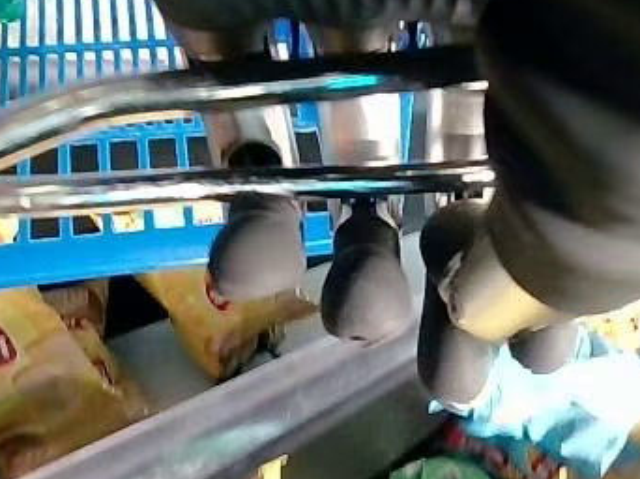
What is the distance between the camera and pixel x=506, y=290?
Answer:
90 mm
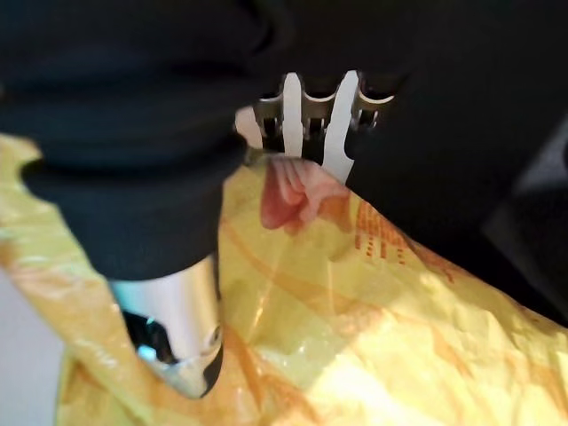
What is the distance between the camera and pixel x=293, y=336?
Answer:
107 mm
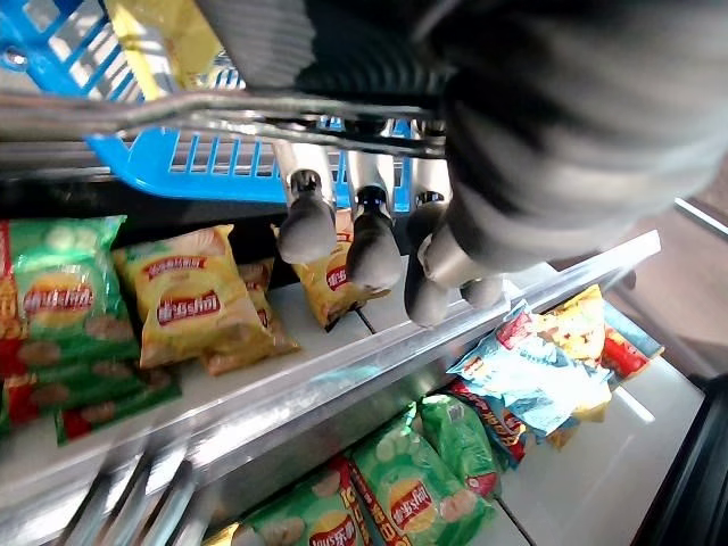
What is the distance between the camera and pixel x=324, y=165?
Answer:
124 mm
